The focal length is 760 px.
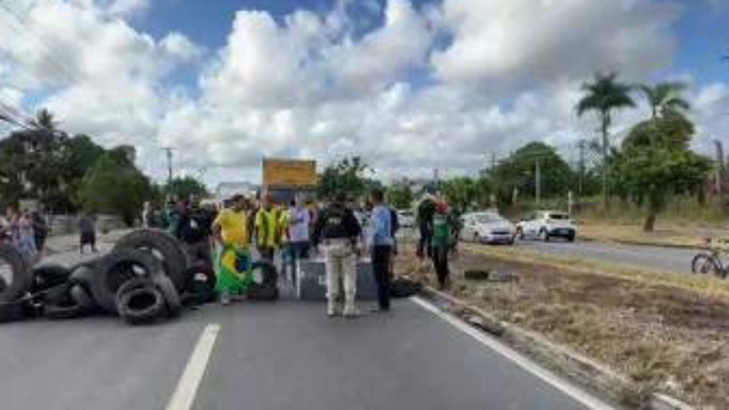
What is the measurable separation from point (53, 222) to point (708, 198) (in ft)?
177

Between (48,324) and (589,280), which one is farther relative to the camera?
(589,280)

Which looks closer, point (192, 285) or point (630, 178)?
point (192, 285)

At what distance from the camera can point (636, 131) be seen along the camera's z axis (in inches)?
2419

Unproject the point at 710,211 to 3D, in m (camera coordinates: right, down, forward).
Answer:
(25.07, 0.49, 54.62)

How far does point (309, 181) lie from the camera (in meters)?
30.3

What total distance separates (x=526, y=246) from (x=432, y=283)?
19.3 metres

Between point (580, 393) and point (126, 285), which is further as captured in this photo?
point (126, 285)

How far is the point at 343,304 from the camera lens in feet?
40.4

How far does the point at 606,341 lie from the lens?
797 cm

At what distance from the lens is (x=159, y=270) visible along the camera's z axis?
11214 millimetres

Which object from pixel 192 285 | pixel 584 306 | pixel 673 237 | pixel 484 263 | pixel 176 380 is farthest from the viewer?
pixel 673 237

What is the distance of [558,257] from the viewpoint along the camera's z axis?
23.4 m

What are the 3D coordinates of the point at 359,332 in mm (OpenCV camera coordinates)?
(-66, 1609, 9553)

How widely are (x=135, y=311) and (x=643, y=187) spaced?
115 ft

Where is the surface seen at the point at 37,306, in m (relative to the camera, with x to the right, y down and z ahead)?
(-4.83, 1.52, 11.43)

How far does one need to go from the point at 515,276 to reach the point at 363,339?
294 inches

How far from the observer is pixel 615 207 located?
63867mm

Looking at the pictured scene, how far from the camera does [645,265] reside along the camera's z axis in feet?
66.2

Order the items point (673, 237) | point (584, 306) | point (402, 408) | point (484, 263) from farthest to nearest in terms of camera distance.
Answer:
point (673, 237) → point (484, 263) → point (584, 306) → point (402, 408)

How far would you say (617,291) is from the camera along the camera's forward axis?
1258cm

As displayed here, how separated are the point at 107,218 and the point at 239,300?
70.9 metres

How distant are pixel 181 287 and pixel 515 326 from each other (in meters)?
5.73
